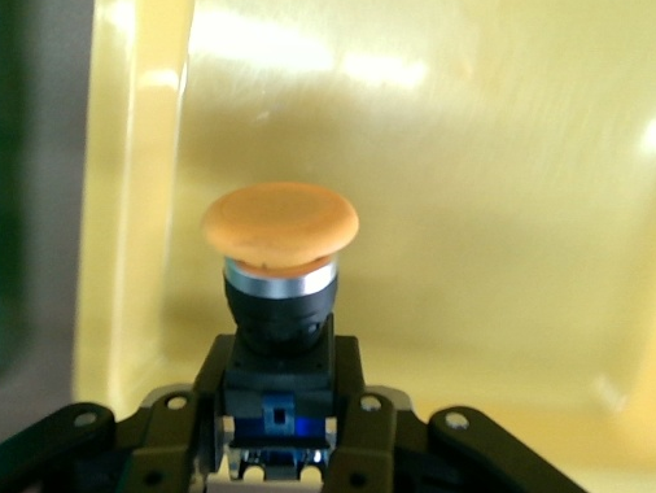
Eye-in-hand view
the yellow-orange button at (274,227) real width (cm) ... 3.7
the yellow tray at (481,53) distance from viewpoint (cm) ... 19.5
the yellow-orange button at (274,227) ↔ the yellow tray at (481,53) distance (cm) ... 12.1
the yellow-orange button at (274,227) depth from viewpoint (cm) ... 12.0
